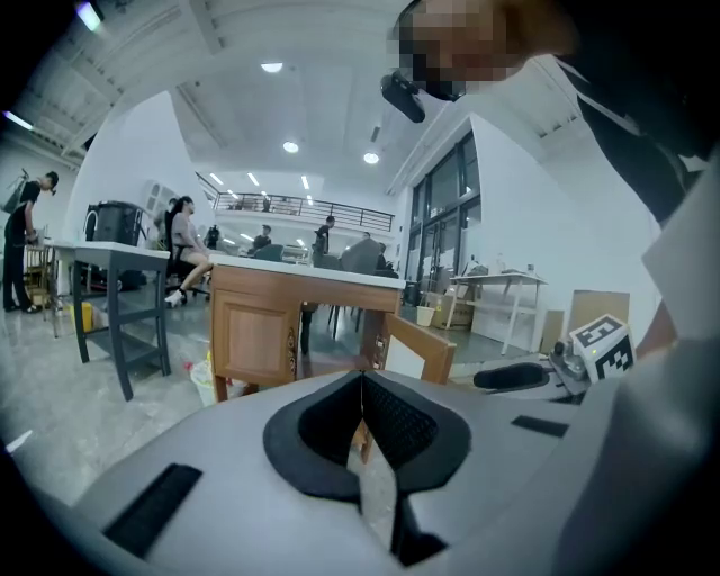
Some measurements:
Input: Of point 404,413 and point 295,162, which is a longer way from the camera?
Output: Point 295,162
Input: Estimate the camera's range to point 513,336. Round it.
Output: ~167 cm
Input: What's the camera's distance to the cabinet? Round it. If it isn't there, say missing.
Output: ~46 cm
